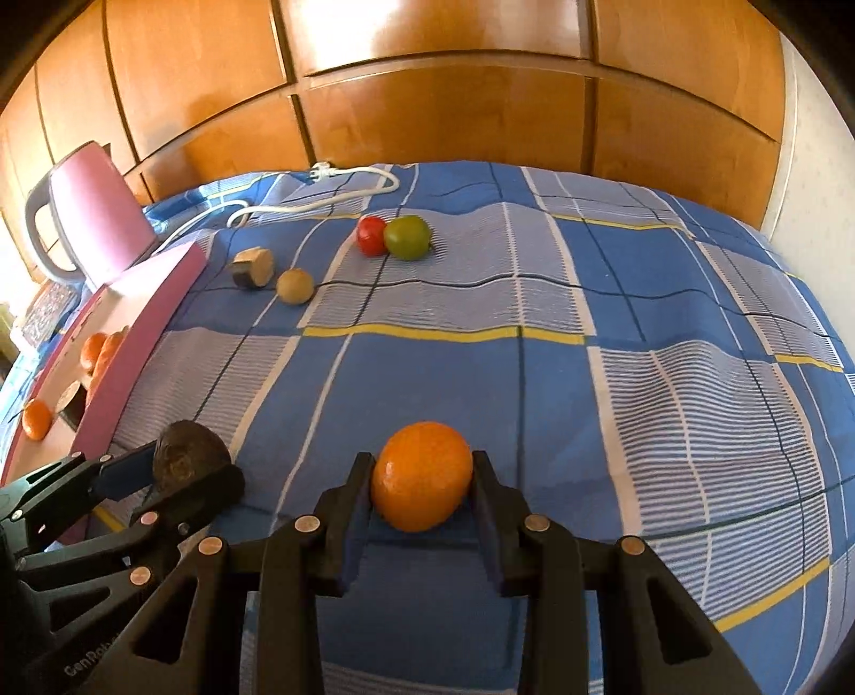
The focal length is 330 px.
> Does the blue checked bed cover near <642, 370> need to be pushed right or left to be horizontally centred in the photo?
left
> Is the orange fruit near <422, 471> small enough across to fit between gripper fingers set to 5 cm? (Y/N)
Y
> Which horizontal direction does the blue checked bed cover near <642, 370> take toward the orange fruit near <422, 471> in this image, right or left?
left
